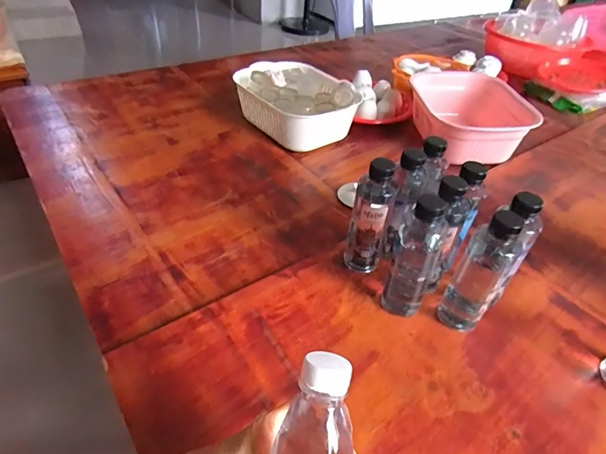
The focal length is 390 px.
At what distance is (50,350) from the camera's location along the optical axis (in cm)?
178.0

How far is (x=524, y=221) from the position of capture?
1.531 feet

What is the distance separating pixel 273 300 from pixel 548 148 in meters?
0.79

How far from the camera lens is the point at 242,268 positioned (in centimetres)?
61.0

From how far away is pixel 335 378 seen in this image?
25.2 centimetres

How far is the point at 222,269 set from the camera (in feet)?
1.98

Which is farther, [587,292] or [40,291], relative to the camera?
[40,291]

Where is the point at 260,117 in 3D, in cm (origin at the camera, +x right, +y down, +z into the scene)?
(-9.6, -24.7, 88.8)

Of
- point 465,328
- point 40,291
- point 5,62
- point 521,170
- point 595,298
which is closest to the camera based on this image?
point 465,328

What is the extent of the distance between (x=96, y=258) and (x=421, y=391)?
499mm

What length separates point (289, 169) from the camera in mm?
821

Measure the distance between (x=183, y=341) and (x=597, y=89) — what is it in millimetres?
1282

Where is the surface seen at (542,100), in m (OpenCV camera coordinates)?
(0.732, -0.388, 1.209)

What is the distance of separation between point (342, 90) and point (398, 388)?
615 millimetres

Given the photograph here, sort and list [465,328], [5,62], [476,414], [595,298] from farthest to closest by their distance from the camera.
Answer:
[5,62], [595,298], [465,328], [476,414]

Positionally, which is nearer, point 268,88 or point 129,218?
point 129,218

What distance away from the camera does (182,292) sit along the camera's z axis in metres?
0.57

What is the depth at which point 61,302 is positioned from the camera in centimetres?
179.3

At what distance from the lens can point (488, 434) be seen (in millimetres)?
428

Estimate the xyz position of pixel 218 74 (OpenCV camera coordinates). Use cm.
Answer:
(-25.4, -46.1, 119.3)

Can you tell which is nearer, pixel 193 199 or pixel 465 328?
pixel 465 328

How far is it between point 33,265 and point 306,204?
156.2 centimetres

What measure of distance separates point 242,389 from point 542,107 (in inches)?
47.49
